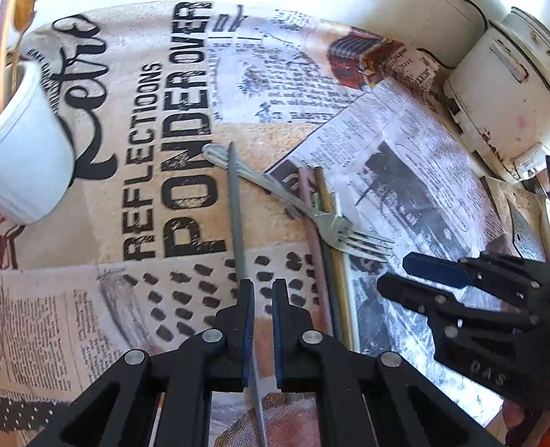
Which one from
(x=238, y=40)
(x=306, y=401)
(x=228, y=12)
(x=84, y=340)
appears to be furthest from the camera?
(x=238, y=40)

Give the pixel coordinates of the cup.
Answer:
(14, 151)

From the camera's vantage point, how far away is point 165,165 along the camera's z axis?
0.174 metres

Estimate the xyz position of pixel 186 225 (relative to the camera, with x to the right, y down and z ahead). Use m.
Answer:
(-0.059, 0.001, 0.163)

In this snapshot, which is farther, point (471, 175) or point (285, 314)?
point (471, 175)

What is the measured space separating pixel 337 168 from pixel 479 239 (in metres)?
0.219

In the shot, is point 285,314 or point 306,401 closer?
point 285,314

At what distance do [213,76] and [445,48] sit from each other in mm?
425

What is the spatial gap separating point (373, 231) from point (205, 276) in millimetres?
136

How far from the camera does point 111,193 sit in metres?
0.155

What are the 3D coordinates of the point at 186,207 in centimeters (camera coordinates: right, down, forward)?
(-6.1, -1.1, 16.7)

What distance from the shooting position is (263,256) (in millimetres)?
169

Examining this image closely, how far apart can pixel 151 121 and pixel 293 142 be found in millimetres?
125

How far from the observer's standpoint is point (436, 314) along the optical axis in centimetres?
10.9

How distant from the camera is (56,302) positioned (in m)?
0.117

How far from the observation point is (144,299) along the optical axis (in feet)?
0.452

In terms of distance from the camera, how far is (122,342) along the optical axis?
0.123m

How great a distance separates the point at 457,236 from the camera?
0.759 ft
